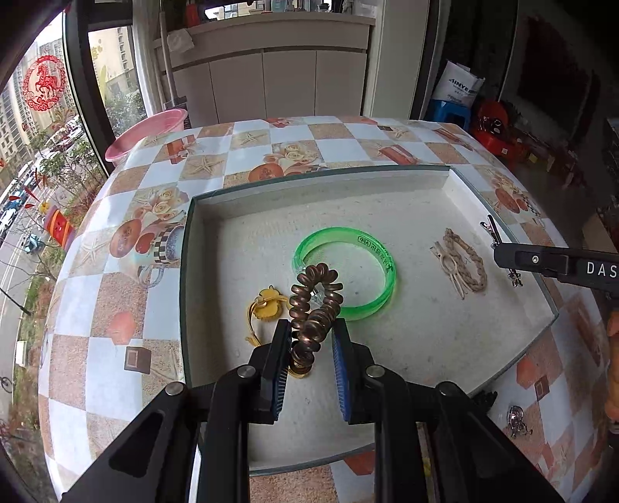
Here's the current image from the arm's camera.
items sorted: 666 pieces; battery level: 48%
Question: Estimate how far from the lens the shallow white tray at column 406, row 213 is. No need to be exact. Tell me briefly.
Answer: That's 9 in.

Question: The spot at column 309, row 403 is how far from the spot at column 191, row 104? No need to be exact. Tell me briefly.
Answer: It's about 59 in.

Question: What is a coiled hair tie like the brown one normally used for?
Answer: Tying back hair

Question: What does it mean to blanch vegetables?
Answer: Boil them briefly, then cool them in ice water

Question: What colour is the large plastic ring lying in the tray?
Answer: The plastic ring is green.

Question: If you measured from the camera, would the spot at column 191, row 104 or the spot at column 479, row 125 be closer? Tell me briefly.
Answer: Pretty sure it's the spot at column 191, row 104.

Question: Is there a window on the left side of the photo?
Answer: Yes, there is a window on the left with a view of the street outside.

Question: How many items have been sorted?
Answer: 666 pieces

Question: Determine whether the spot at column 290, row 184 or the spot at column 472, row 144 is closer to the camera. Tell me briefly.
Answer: It looks like the spot at column 290, row 184 is nearer.

